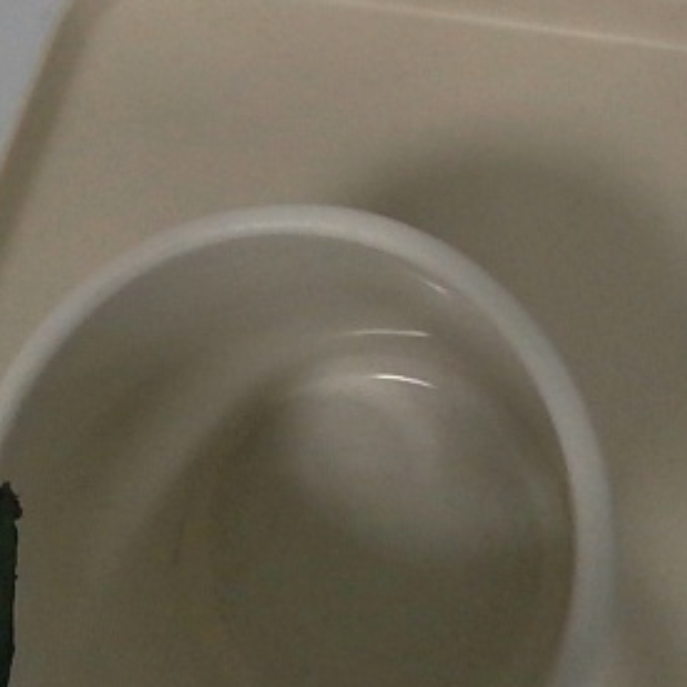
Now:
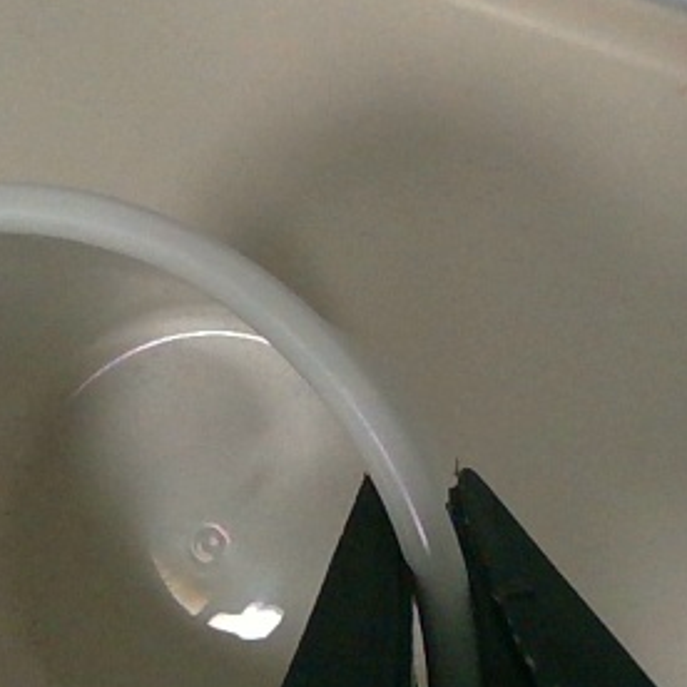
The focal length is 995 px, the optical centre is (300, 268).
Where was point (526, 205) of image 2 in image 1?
[654, 197]
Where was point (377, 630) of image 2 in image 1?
on the gripper
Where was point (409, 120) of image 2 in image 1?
[534, 141]
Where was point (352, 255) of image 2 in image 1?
[503, 265]
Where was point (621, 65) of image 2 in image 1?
out of view
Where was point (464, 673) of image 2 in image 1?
on the gripper
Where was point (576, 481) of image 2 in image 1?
out of view
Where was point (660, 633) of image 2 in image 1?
out of view
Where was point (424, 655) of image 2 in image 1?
on the gripper
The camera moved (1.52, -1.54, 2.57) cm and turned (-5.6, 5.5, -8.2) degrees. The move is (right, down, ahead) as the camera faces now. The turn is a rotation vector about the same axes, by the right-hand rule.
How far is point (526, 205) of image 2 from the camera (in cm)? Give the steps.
In image 1: (654, 197)
Lens distortion: small
Without the rotation = (654, 197) rotated by (5.6, -5.5, 8.2) degrees = (566, 146)
Shift in y = 146 − 205 = -59 px
Pixels from centre = 146 − 268 = -122 px
Depth = (focal length × move down − pixels from centre × move ahead) ÷ shift = (995 × (-1.54) − (-122) × 2.57) ÷ (-59) = (-1532.3 − (-313.54)) ÷ (-59) = -1218.76 ÷ (-59) = 20.7 cm
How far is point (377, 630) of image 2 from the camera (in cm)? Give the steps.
In image 1: it moves with the camera, so can't triangulate
Depth by eye ≈ 7.5 cm
